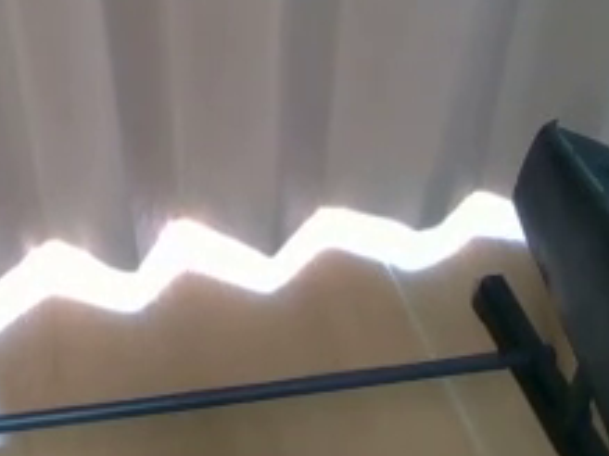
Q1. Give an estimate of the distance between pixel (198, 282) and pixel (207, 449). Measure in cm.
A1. Approx. 23.2 cm.

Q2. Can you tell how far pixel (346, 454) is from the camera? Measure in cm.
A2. Approx. 92.7 cm.

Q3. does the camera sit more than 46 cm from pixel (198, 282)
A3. Yep.

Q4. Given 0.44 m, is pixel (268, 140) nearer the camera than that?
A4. Nope.

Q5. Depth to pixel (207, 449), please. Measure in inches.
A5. Approx. 36.0 in.

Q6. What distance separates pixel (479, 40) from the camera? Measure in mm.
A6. Approx. 993 mm.

